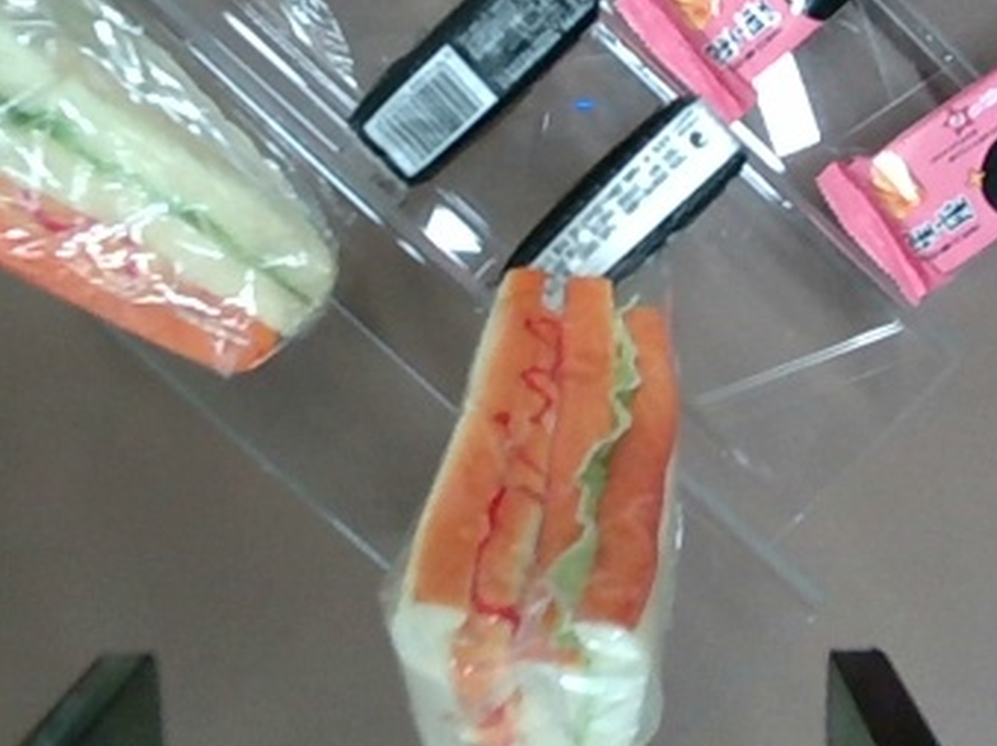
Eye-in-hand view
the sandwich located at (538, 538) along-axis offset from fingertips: 6.5 cm
